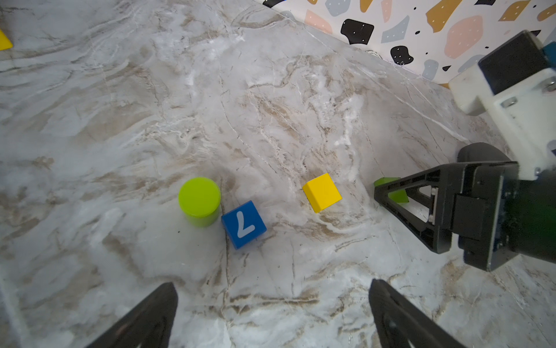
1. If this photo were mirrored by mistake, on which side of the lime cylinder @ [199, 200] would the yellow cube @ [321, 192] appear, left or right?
left
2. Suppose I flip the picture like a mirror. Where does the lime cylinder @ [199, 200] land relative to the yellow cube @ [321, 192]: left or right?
right
